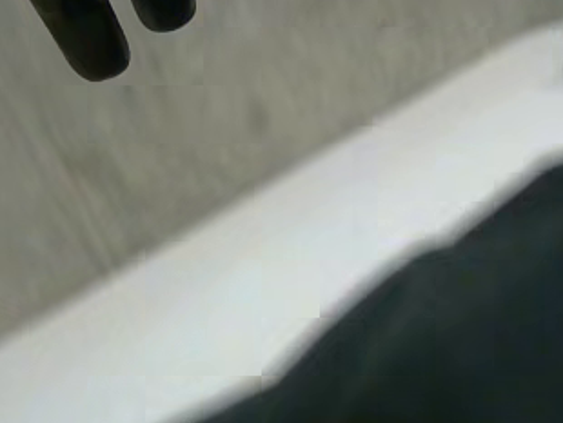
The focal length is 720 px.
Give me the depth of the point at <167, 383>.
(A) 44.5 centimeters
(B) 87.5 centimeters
(A)

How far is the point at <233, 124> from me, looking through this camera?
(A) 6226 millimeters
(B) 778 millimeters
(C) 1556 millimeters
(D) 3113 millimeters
(B)

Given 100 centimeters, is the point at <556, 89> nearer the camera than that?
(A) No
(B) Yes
(B)

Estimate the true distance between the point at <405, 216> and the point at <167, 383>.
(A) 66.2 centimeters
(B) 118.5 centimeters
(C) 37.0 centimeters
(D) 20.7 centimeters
(D)

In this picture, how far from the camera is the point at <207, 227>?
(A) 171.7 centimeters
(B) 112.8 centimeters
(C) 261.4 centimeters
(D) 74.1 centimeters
(D)

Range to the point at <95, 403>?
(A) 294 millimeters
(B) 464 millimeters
(B)

